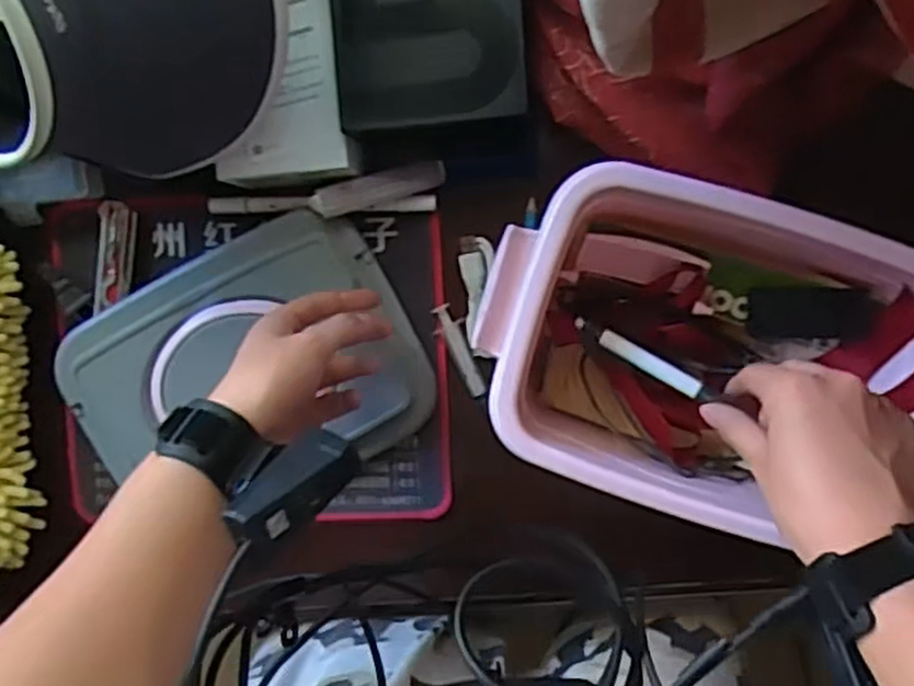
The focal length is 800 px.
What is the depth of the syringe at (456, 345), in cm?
58.4
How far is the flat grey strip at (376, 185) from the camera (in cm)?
56.1
